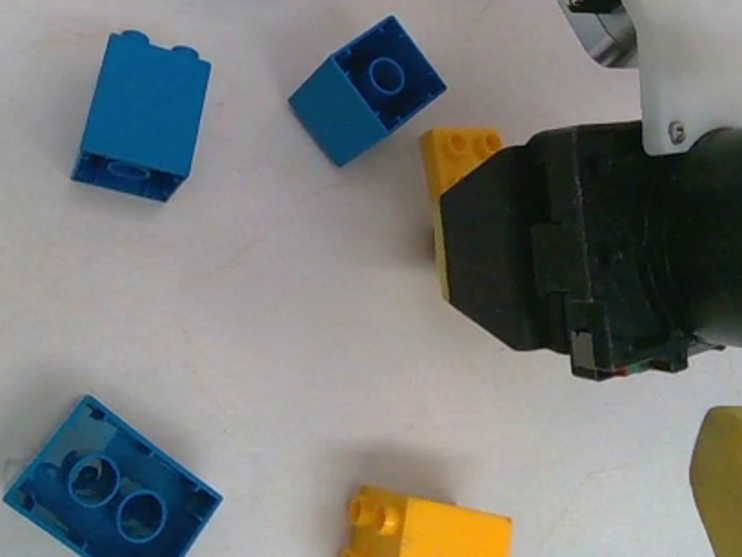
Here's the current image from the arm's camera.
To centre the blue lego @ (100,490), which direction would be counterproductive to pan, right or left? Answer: right
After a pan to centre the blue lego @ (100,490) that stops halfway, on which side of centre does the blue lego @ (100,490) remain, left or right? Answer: left
